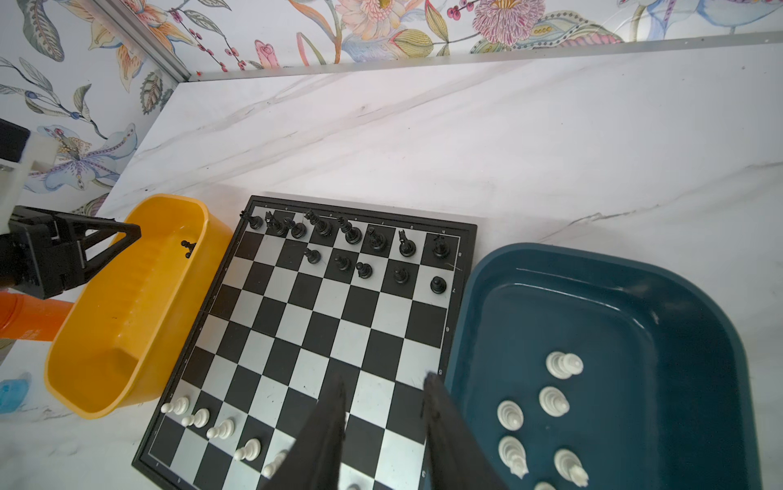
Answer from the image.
<question>Looking at the picture, is the board at pixel (x=295, y=322) down or up from the blue tray at pixel (x=656, y=427)? Just say which.</question>
<answer>up</answer>
<question>Relative to the photo, should the tiny black pawn at pixel (x=439, y=283) be pushed down or up so it arrives at the blue tray at pixel (x=656, y=427)?</question>
<answer>down</answer>
<question>which side of the image does the board at pixel (x=295, y=322) need to move toward to line up with the gripper?</question>
<answer>right</answer>
<question>If the board at pixel (x=295, y=322) stays put, which way does the tiny black pawn at pixel (x=439, y=283) go to reach it, right or left?</question>
<answer>left</answer>
<question>Toward the board at pixel (x=295, y=322): does the blue tray at pixel (x=656, y=427) go closer to the camera or farther from the camera?</question>
<answer>farther</answer>
<question>In the picture, would the tiny black pawn at pixel (x=439, y=283) be moved right or left to get to the blue tray at pixel (x=656, y=427)?</question>
<answer>right</answer>
